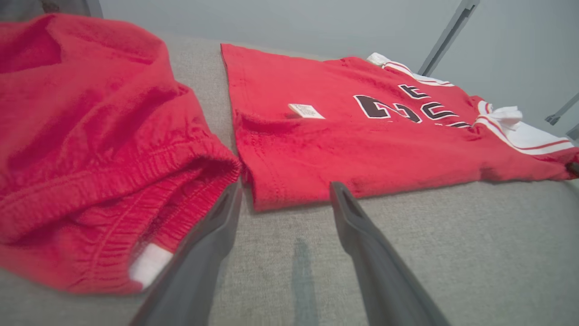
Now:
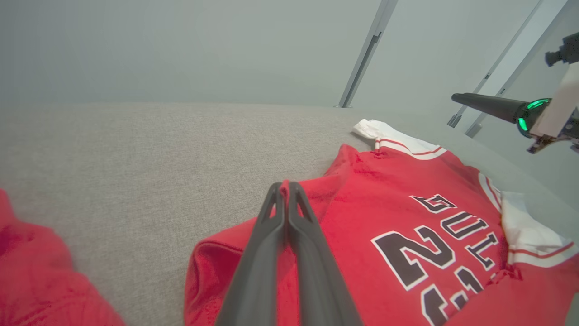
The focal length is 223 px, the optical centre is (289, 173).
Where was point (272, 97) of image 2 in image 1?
hidden
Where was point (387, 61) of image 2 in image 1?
[477, 39]
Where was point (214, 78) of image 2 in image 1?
[295, 38]
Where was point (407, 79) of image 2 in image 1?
[498, 62]
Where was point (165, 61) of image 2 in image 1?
[257, 18]
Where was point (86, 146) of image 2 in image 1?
[211, 57]
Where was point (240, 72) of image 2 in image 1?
[319, 35]
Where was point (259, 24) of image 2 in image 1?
out of view
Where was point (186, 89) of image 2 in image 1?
[270, 47]
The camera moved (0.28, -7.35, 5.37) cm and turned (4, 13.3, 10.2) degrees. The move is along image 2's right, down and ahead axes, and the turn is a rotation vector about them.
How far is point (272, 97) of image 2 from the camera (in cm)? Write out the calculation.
In image 1: hidden, so can't triangulate
Depth by eye ≈ 69.6 cm
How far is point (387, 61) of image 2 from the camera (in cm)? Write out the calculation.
In image 1: (477, 39)
Lens distortion: too large to triangulate
Depth by eye ≈ 81.7 cm
